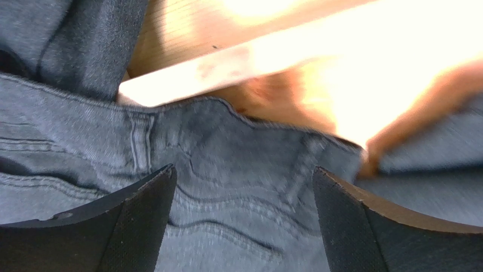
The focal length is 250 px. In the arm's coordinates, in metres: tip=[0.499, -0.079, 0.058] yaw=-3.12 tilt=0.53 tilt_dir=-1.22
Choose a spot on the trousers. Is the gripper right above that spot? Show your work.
Trousers: pixel (226, 158)
Spot straight below the gripper: (251, 150)
Error right in the picture ≈ -0.017 m
Error up in the picture ≈ -0.007 m
Picture right, in the arm's axes = (cos(yaw), sin(yaw)) = (cos(-3.12), sin(-3.12)) = (-1.000, -0.022)
Picture up, in the arm's axes = (-sin(yaw), cos(yaw)) = (0.022, -1.000)
Move = error right · picture right + error up · picture up = -0.017 · (-1.000, -0.022) + (-0.007) · (0.022, -1.000) = (0.017, 0.007) m
New position = tip + move = (0.499, -0.079) + (0.017, 0.007) = (0.516, -0.072) m
Length of the move = √(0.017² + 0.007²) = 0.018 m
Lined up (within 0.02 m)? 0.018 < 0.02, so yes
